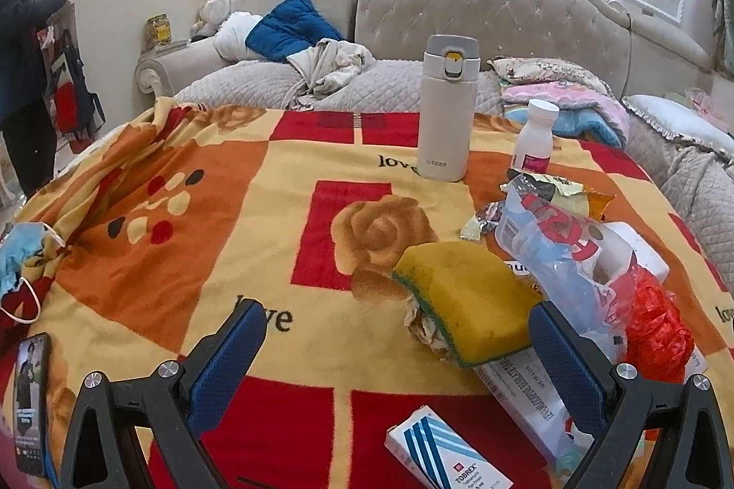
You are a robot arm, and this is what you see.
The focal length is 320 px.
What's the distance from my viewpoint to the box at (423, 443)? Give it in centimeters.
13.5 centimeters
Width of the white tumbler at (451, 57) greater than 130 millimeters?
No
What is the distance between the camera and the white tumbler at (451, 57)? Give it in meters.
0.280 meters
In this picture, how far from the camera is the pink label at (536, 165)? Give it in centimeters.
36.3 centimeters
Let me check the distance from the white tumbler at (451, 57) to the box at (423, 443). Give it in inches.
12.5 inches
